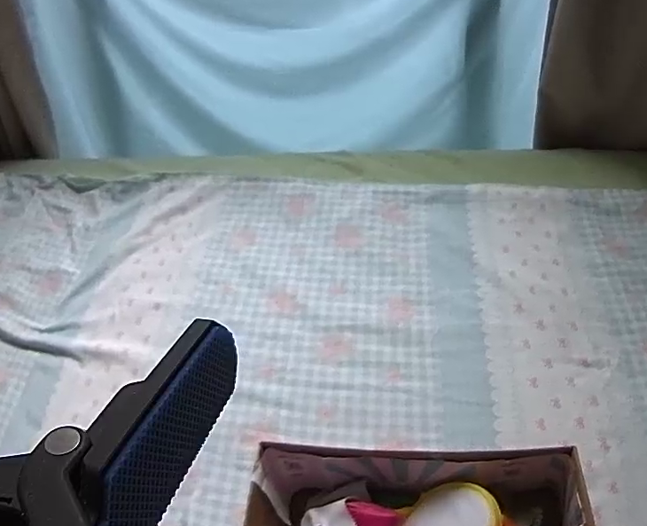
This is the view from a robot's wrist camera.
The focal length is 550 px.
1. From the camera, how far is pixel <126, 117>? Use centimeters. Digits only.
132.7
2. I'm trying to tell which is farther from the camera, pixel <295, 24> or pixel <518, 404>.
pixel <295, 24>
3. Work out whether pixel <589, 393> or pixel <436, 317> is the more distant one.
pixel <436, 317>
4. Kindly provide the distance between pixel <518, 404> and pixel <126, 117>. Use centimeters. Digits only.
115.9
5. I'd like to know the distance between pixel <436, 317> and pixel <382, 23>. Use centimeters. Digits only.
66.3
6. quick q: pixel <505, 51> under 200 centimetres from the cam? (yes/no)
Yes.
